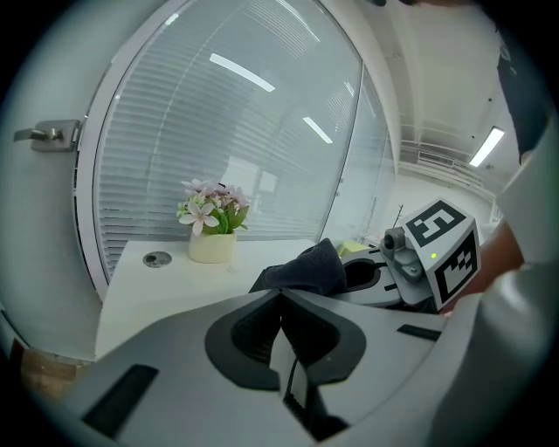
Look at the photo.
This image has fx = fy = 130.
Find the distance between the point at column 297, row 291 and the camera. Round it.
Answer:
10 centimeters
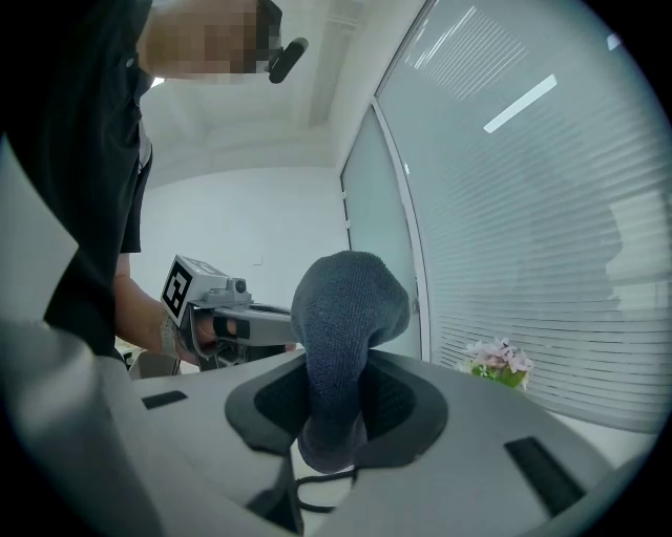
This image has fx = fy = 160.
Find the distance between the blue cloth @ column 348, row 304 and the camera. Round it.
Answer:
8 centimeters
